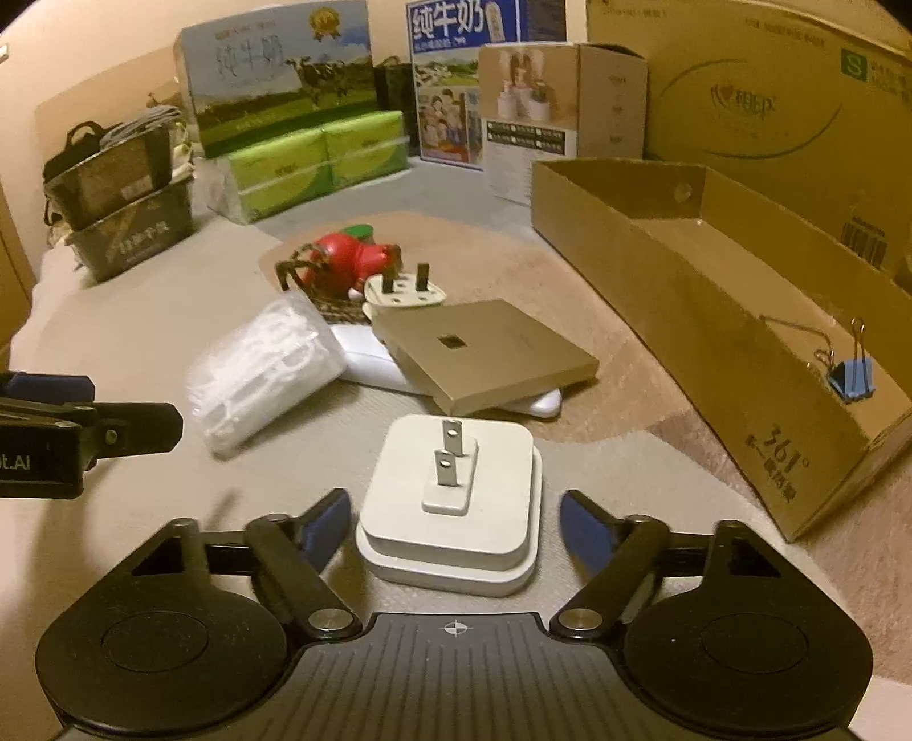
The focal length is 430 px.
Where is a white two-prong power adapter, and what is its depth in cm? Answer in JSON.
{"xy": [451, 513], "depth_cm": 13.4}
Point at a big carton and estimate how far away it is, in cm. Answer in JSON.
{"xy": [448, 34], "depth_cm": 42.9}
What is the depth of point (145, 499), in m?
0.173
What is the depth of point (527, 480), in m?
0.141
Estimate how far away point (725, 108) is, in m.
0.296
